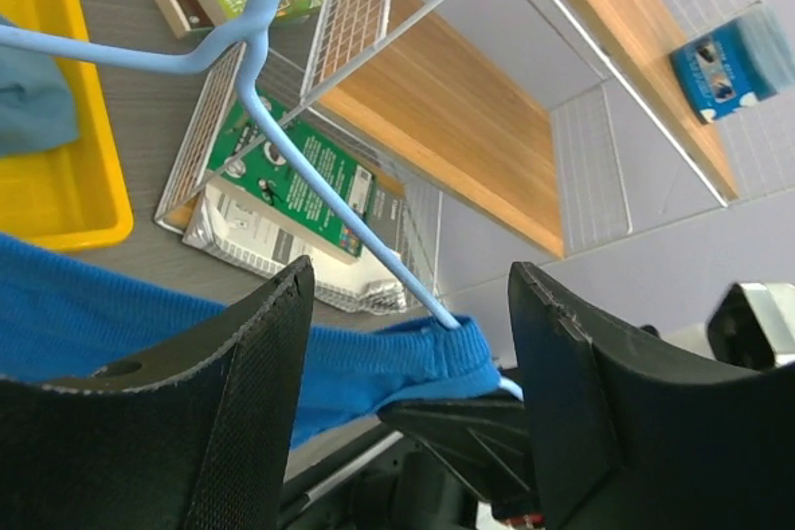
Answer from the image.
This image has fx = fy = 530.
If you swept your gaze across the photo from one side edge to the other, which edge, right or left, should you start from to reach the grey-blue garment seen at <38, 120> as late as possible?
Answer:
right
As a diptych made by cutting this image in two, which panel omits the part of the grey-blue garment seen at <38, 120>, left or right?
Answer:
right
